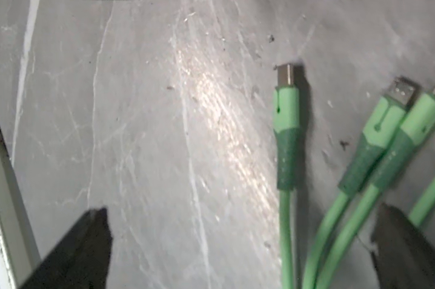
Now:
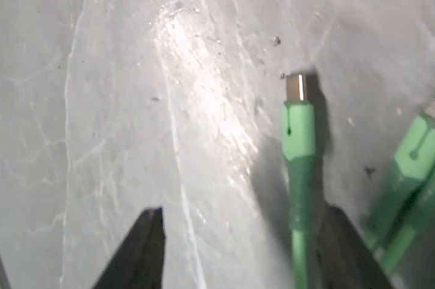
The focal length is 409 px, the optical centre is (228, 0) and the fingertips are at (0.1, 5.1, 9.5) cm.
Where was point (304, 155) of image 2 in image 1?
[290, 128]
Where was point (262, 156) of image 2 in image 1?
[257, 133]
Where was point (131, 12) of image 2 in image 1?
[152, 16]
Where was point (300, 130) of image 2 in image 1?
[287, 109]
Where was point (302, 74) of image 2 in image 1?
[290, 64]
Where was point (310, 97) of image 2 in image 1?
[296, 82]
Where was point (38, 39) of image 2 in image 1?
[72, 39]
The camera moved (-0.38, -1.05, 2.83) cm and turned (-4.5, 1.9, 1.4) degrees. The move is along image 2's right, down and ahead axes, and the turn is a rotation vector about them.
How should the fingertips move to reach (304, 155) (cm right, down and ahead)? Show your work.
Match in image 1: (290, 128)
Lens distortion: small
With the camera's turn undone = (290, 128) rotated by (4.5, -1.9, -1.4) degrees = (278, 92)
Disparity in y = 92 - 155 = -63 px
Pixels from centre = 92 - 0 = 92 px
Depth = (focal length * move down - pixels from centre * move ahead) / disparity = (409 * (-1.05) - 92 * 2.83) / (-63) = (-429.45 - 260.36) / (-63) = -689.81 / (-63) = 10.9 cm
Right of the camera: about 2.0 cm
Down from the camera: about 3.9 cm
From the fingertips = (right, down, depth) - fingertips = (2.0, 3.9, 10.9) - (0.1, 5.1, 9.5) = (1.9, -1.2, 1.4) cm
Between the fingers? no
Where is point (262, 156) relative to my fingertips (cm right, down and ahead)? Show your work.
Match in image 1: (257, 133)
Lens distortion: small
With the camera's turn undone = (257, 133) rotated by (4.5, -1.9, -1.4) degrees = (246, 98)
Disparity in y = 98 - 156 = -58 px
Pixels from centre = 98 - 0 = 98 px
Depth = (focal length * move down - pixels from centre * move ahead) / disparity = (409 * (-1.05) - 98 * 2.83) / (-58) = (-429.45 - 277.34) / (-58) = -706.79 / (-58) = 12.2 cm
Right of the camera: about 1.0 cm
Down from the camera: about 4.4 cm
From the fingertips = (right, down, depth) - fingertips = (1.0, 4.4, 12.2) - (0.1, 5.1, 9.5) = (0.9, -0.7, 2.7) cm
Between the fingers? no
